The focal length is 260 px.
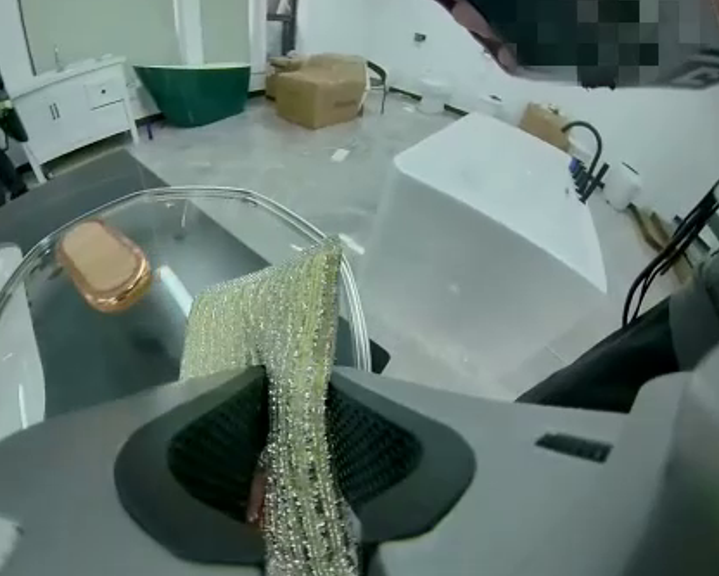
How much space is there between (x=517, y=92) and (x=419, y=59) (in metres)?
1.653

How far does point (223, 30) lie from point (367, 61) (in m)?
1.772

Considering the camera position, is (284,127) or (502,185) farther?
(284,127)

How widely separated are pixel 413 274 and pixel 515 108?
3.988 m

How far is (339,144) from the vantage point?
211.4 cm

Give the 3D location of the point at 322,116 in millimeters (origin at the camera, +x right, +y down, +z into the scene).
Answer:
(-297, -1666, 2200)

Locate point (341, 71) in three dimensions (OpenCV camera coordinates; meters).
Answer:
(-0.072, -2.169, 2.119)

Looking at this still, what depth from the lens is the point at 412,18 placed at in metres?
2.969

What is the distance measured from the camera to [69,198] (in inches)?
7.42

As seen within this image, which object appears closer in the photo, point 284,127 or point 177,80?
point 177,80

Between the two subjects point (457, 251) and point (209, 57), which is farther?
point (209, 57)

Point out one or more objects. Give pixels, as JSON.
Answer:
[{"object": "sparkly green scrub cloth", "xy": [272, 315]}]

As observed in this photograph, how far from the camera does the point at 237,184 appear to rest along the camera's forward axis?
1.479 metres

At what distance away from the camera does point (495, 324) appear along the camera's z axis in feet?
3.087

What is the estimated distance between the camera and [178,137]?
1731mm

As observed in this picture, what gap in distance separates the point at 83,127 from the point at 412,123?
349.4cm

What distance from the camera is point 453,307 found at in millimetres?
998

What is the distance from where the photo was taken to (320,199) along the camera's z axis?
1.560 m
